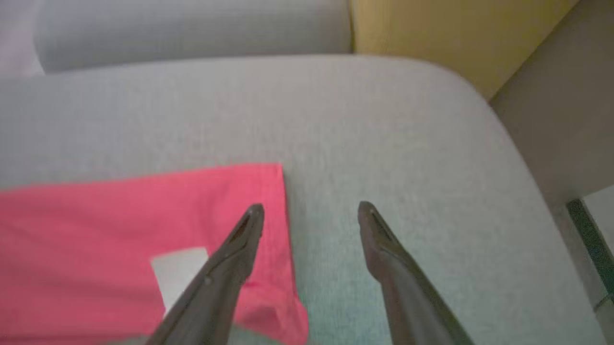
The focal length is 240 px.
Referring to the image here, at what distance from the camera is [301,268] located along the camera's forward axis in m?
0.162

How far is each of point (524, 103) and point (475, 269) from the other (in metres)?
0.458

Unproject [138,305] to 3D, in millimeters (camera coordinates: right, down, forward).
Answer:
(-101, 68, 138)

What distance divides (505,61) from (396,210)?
0.429 meters

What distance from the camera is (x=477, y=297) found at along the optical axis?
16.1 centimetres

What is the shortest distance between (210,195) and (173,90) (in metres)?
0.140

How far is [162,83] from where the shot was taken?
239mm

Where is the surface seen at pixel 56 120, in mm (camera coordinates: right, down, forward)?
(-235, -67, 209)

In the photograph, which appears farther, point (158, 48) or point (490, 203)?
point (158, 48)

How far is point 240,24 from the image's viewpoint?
36.9 centimetres

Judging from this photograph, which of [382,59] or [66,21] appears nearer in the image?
[382,59]

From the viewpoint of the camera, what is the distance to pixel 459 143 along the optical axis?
22.4cm

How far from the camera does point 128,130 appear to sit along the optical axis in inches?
8.02

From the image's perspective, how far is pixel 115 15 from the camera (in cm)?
34.4

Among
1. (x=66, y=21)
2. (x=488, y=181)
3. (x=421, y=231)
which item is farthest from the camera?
(x=66, y=21)

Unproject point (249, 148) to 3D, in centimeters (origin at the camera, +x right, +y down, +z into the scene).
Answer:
(-4.9, -3.7, 20.0)

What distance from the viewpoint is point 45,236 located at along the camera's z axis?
15.1cm

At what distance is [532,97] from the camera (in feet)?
1.376

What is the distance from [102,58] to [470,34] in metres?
0.583

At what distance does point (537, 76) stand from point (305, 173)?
0.504 metres

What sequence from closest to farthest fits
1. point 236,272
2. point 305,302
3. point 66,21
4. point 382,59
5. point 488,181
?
point 236,272, point 305,302, point 488,181, point 382,59, point 66,21

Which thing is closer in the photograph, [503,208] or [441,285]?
[441,285]

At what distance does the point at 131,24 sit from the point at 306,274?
0.455 metres
